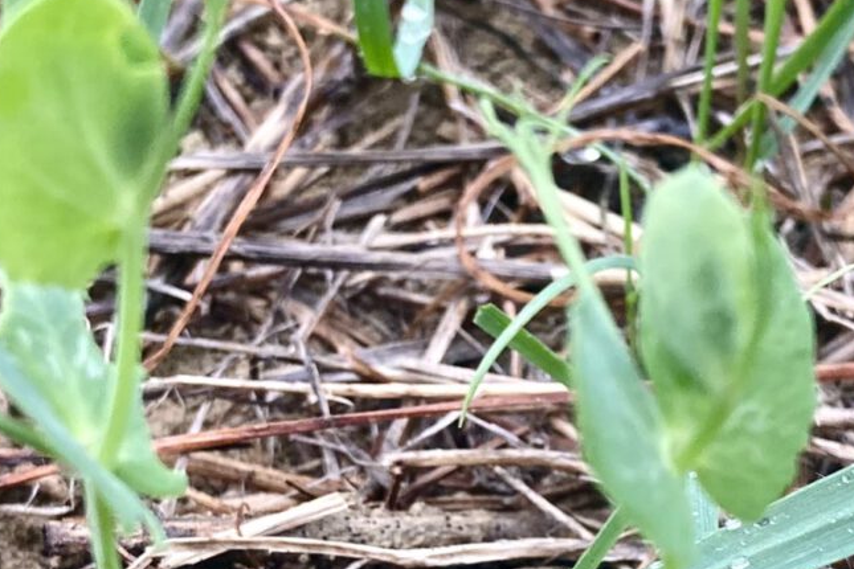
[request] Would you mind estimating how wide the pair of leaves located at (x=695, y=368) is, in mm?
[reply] 17 millimeters.
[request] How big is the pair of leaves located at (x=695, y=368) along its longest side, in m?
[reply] 0.03 meters.
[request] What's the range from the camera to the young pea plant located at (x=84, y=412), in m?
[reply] 0.15 meters.
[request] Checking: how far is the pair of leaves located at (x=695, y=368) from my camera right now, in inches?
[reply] 6 inches.
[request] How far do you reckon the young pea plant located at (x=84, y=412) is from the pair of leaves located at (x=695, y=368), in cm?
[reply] 5 centimeters.
